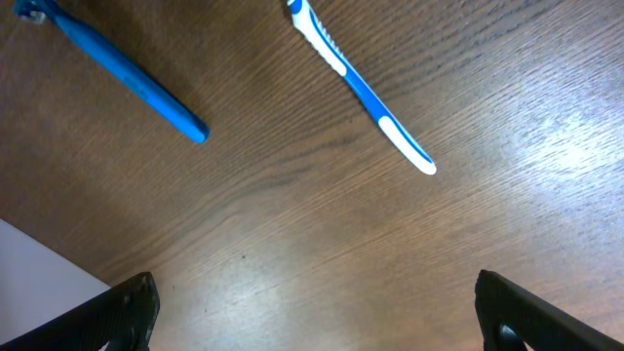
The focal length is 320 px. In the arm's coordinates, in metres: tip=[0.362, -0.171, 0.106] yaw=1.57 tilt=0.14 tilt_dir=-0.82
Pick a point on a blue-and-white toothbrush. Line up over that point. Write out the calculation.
Blue-and-white toothbrush: at (306, 22)
Spot straight below the gripper: (329, 138)
Error right in the image ≈ -0.012 m
Error up in the image ≈ 0.065 m
Image right, in the arm's axes = (cos(yaw), sin(yaw)) = (cos(1.57), sin(1.57)) = (0.001, 1.000)
Image up, in the arm's axes = (-sin(yaw), cos(yaw)) = (-1.000, 0.001)
Move = error right × image right + error up × image up = -0.012 × (0.001, 1.000) + 0.065 × (-1.000, 0.001) = (-0.065, -0.012) m
Target = tip + move = (0.362, -0.171) + (-0.065, -0.012) = (0.297, -0.183) m
Distance to move = √((-0.065)² + (-0.012)²) = 0.066 m
Lined up to begin with (within 0.02 m)? 0.066 ≥ 0.02, so no
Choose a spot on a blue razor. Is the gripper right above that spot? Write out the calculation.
Blue razor: at (172, 107)
Spot straight below the gripper: (329, 138)
Error right in the image ≈ -0.091 m
Error up in the image ≈ 0.020 m
Image right, in the arm's axes = (cos(yaw), sin(yaw)) = (cos(1.57), sin(1.57)) = (0.001, 1.000)
Image up, in the arm's axes = (-sin(yaw), cos(yaw)) = (-1.000, 0.001)
Move = error right × image right + error up × image up = -0.091 × (0.001, 1.000) + 0.020 × (-1.000, 0.001) = (-0.020, -0.091) m
Target = tip + move = (0.362, -0.171) + (-0.020, -0.091) = (0.342, -0.262) m
Distance to move = √((-0.020)² + (-0.091)²) = 0.093 m
Lined up (within 0.02 m)? 0.093 ≥ 0.02, so no
